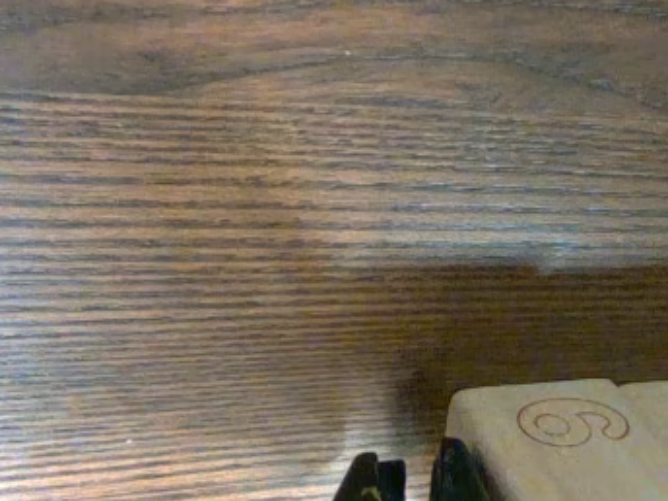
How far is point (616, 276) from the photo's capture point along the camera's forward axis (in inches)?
3.83

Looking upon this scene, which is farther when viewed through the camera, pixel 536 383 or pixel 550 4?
pixel 536 383

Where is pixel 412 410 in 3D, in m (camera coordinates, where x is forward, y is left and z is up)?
(0.101, -0.013, -0.026)

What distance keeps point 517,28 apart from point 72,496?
9.2 centimetres

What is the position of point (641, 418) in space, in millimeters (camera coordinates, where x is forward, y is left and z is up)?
(93, -48, -26)

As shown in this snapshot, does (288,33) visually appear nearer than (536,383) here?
Yes

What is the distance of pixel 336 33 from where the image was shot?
77mm

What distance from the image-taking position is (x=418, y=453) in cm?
10.5

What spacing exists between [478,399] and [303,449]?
0.029 meters

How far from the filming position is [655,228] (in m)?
0.095

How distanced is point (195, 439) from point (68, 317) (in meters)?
0.026

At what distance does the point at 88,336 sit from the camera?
88 mm

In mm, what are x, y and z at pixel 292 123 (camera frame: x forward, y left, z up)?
(81, 5, 16)

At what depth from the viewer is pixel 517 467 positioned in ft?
0.274

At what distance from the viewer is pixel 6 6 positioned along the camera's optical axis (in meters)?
0.071

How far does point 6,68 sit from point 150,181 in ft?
0.063

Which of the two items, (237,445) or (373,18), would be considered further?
(237,445)

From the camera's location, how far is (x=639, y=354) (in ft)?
0.342

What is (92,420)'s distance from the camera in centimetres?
9.3

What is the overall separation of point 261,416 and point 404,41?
0.058 meters
